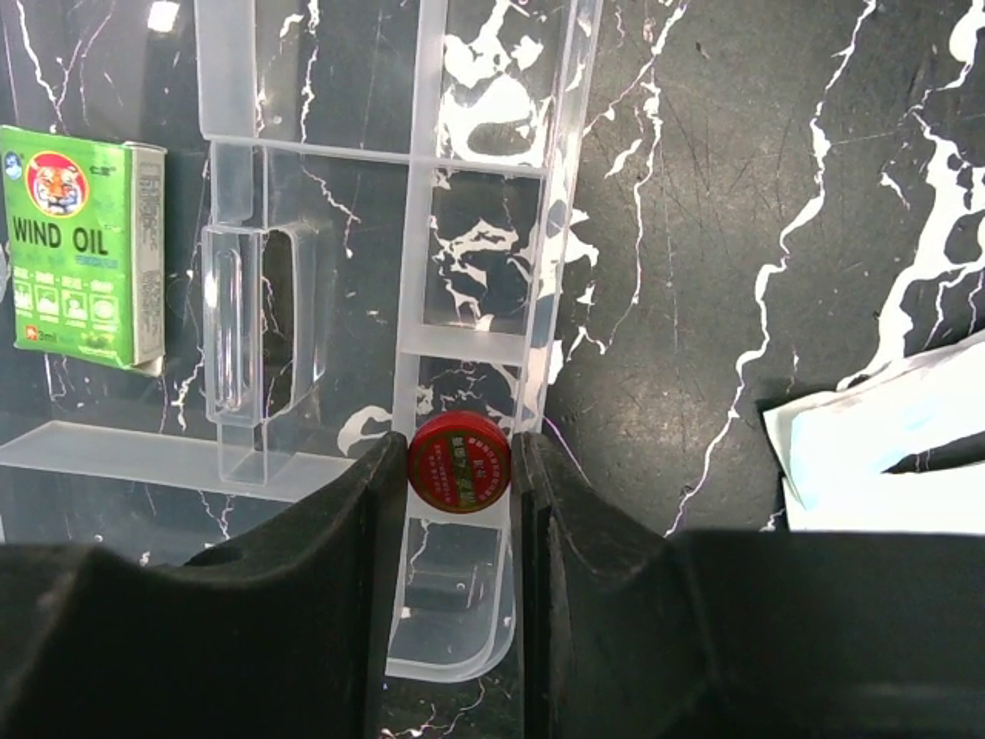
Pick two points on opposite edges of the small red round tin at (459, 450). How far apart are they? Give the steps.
Actual size ~ 2.5 cm
Endpoints: (459, 410), (459, 513)
Apparent size = 513 - 410 = 103 px
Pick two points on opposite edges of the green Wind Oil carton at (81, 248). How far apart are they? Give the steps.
Actual size ~ 5.5 cm
Endpoints: (81, 357), (83, 138)
Apparent size = sqrt((83 - 81)**2 + (357 - 138)**2) = 219 px
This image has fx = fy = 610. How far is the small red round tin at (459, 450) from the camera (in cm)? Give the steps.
Distance from the camera = focal length * actual size / apparent size = 610 * 2.5 / 103 = 14.8 cm
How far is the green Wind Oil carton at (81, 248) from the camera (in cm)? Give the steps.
Distance from the camera = focal length * actual size / apparent size = 610 * 5.5 / 219 = 15.3 cm
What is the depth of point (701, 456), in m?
0.179
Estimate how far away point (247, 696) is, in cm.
5.2
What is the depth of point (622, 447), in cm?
17.9
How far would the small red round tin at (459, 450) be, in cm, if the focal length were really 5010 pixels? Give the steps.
Distance from the camera = focal length * actual size / apparent size = 5010 * 2.5 / 103 = 121.6 cm
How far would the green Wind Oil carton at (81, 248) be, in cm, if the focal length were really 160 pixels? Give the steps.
Distance from the camera = focal length * actual size / apparent size = 160 * 5.5 / 219 = 4.0 cm
